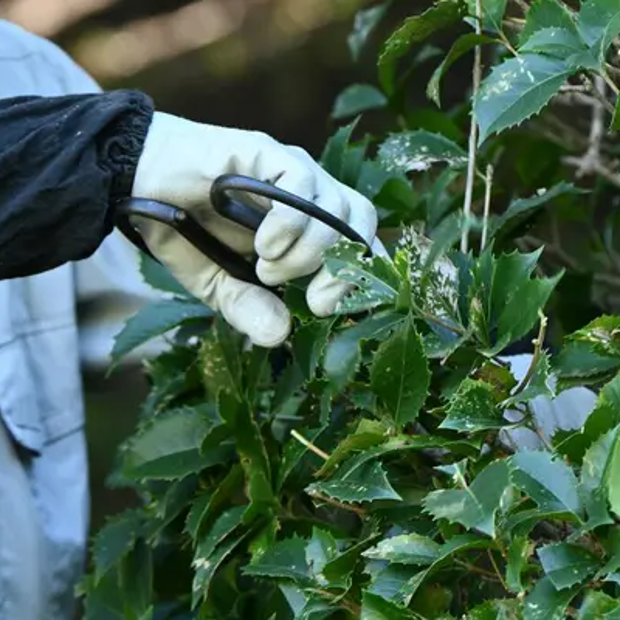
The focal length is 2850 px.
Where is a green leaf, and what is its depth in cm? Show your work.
Location: (248, 451)
Endpoints: (230, 394), (267, 509)
Span in pixels = sqrt((267 - 230)^2 + (509 - 394)^2) = 121 px
Real span ≈ 6.7 cm
Distance = focal length * real span / span in pixels = 2850 * 6.7 / 121 = 157.8 cm
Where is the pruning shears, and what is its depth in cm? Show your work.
Location: (225, 211)
Endpoints: (117, 220), (346, 223)
Span in pixels = sqrt((346 - 117)^2 + (223 - 220)^2) = 229 px
Real span ≈ 11.9 cm
Distance = focal length * real span / span in pixels = 2850 * 11.9 / 229 = 148.1 cm
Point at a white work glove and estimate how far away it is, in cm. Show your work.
Location: (278, 236)
Endpoints: (148, 137), (340, 298)
Span in pixels = sqrt((340 - 148)^2 + (298 - 137)^2) = 251 px
Real span ≈ 13.0 cm
Distance = focal length * real span / span in pixels = 2850 * 13.0 / 251 = 147.6 cm
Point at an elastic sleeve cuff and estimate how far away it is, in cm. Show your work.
Location: (127, 144)
Endpoints: (112, 203), (141, 93)
Span in pixels = sqrt((141 - 112)^2 + (203 - 93)^2) = 114 px
Real span ≈ 6.0 cm
Distance = focal length * real span / span in pixels = 2850 * 6.0 / 114 = 150.0 cm
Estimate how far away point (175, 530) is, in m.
1.740
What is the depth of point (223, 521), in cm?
156.6
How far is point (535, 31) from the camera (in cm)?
145.5
